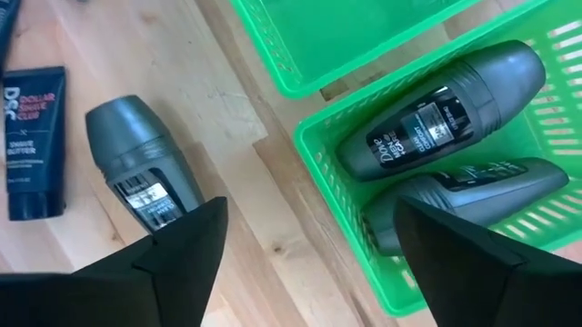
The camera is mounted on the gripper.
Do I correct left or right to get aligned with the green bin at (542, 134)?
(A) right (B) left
(A) right
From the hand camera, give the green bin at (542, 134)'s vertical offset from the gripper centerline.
up by 0.4 inches
